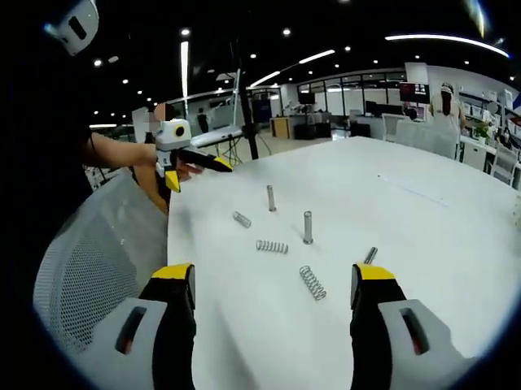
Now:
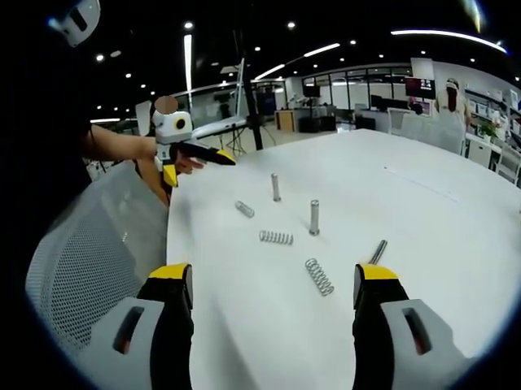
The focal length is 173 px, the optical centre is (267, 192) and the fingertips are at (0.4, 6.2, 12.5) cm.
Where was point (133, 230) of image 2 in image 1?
[132, 238]
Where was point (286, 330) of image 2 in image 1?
[282, 334]
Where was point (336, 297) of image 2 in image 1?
[330, 302]
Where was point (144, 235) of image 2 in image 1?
[143, 243]
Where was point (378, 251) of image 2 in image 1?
[369, 258]
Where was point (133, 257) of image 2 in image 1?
[133, 265]
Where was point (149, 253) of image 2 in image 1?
[149, 260]
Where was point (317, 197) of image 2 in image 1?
[310, 208]
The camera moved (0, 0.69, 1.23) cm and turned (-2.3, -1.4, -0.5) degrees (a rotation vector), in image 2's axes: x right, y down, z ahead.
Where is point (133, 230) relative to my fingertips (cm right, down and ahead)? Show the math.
Match in image 1: (132, 238)
Lens distortion: too large to triangulate
Depth by eye ≈ 23.1 cm
Right of the camera ≈ -23.7 cm
Down from the camera ≈ 6.8 cm
From the fingertips = (right, down, depth) - fingertips = (-23.7, 6.8, 23.1) - (0.4, 6.2, 12.5) = (-24.1, 0.6, 10.6) cm
If I closed now, would that point be between the fingertips? no
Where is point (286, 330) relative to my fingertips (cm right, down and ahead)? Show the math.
Match in image 1: (282, 334)
Lens distortion: too large to triangulate
Depth by eye ≈ 13.3 cm
Right of the camera ≈ 1.9 cm
Down from the camera ≈ 14.1 cm
From the fingertips = (right, down, depth) - fingertips = (1.9, 14.1, 13.3) - (0.4, 6.2, 12.5) = (1.5, 7.9, 0.8) cm
If I closed now, would that point be between the fingertips? no
